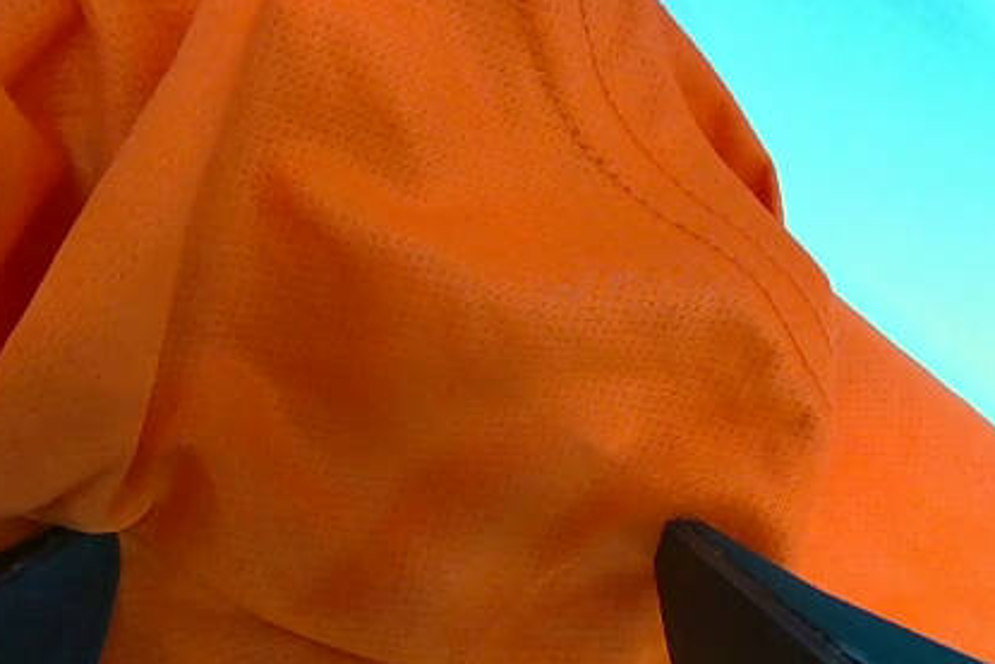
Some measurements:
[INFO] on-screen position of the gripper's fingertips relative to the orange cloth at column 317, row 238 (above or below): below
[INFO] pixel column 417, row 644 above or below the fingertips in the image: below
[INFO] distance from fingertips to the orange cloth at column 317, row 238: 2 inches
